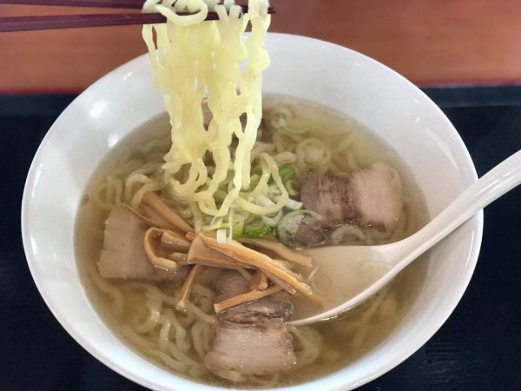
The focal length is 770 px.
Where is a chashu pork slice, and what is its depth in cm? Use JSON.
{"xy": [251, 332], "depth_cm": 35.4}
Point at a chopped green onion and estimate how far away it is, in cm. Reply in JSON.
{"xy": [293, 224], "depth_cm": 39.3}
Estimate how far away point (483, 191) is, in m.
0.338
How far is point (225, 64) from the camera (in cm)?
34.5
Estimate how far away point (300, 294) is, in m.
0.373
